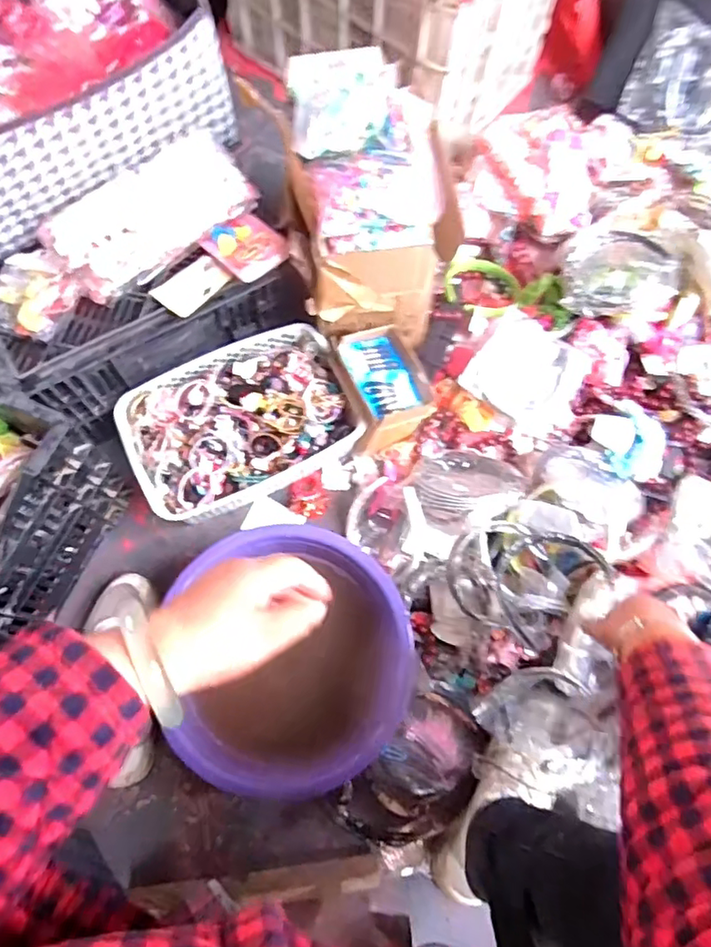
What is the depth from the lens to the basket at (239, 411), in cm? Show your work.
Edges: (131, 470), (343, 372)
Real size parallel to the image plane: about 31.9 cm
Size in the image = sqrt((343 - 131)^2 + (470 - 372)^2) = 234 px
Focal length: about 580 px
Depth = focal length * real size / size in the image = 580 * 31.9 / 234 = 79.1 cm
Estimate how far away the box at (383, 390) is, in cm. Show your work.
Edges: (362, 331), (388, 448)
Real size parallel to the image plane: about 16.7 cm
Size in the image = sqrt((388 - 362)^2 + (448 - 331)^2) = 120 px
Depth = focal length * real size / size in the image = 580 * 16.7 / 120 = 80.7 cm
